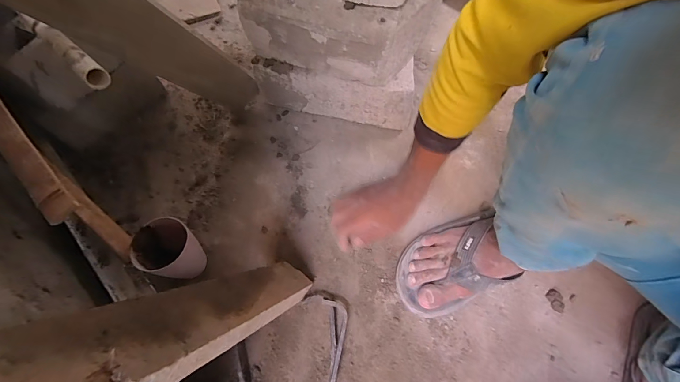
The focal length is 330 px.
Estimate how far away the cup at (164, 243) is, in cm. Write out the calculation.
Opposite edges: (130, 256), (206, 256)
Physical size: about 11.1 cm
Size in the image = 206 - 130 = 76 px
Distance from the camera = focal length * physical size / size in the image = 330 * 11.1 / 76 = 48.2 cm
